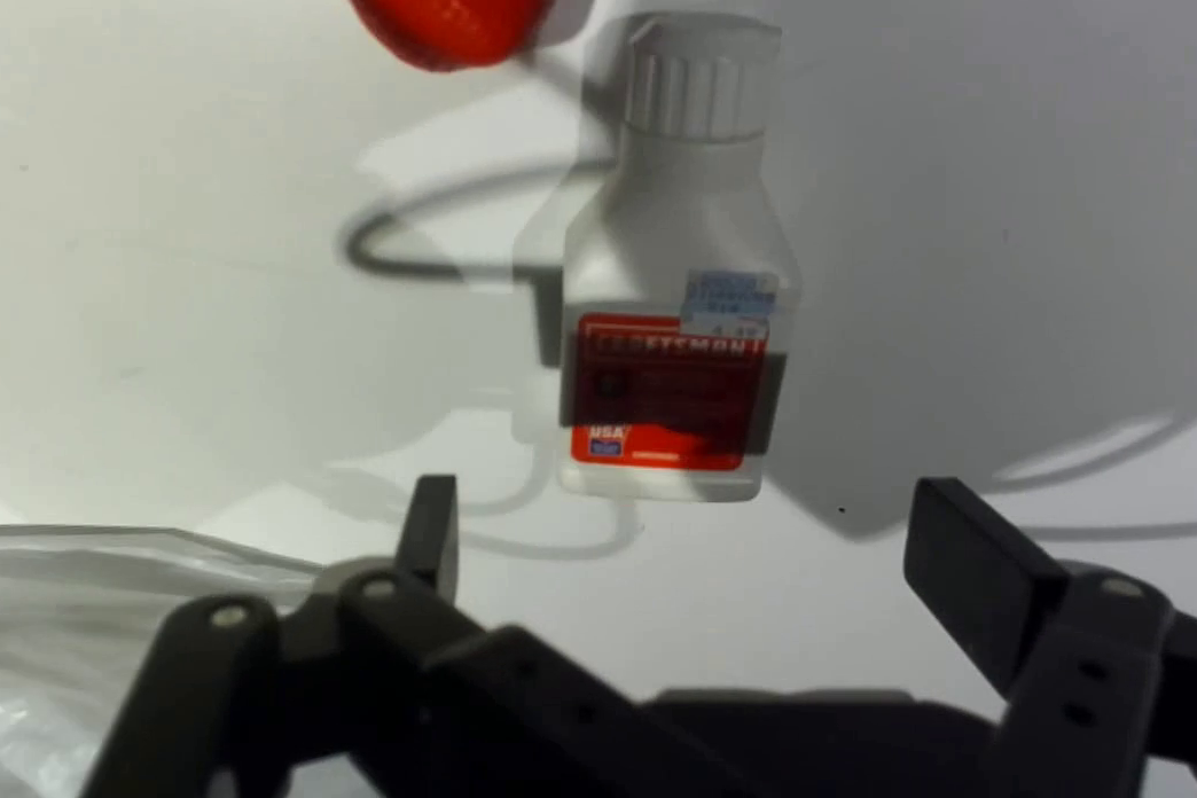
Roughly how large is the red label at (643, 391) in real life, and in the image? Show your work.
Physical span ≈ 4.5 cm
Edge pixels: (574, 388), (757, 398)
Apparent span = √((757 − 574)² + (398 − 388)²) = 183 px
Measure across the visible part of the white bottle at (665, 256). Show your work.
Physical span ≈ 5.4 cm
Edge pixels: (566, 254), (794, 259)
Apparent span = √((794 − 566)² + (259 − 254)²) = 228 px
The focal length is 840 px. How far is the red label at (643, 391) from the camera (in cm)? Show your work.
Distance from the camera = focal length × physical span ÷ apparent span = 840 × 4.5 ÷ 183 = 20.7 cm
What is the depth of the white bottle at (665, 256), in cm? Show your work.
Distance from the camera = focal length × physical span ÷ apparent span = 840 × 5.4 ÷ 228 = 19.9 cm
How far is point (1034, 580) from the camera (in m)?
0.124
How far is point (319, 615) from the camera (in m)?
0.117
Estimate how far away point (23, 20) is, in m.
0.200
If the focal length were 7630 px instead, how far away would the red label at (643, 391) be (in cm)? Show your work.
Distance from the camera = focal length × physical span ÷ apparent span = 7630 × 4.5 ÷ 183 = 187.6 cm
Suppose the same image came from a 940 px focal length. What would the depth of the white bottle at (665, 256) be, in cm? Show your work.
Distance from the camera = focal length × physical span ÷ apparent span = 940 × 5.4 ÷ 228 = 22.3 cm
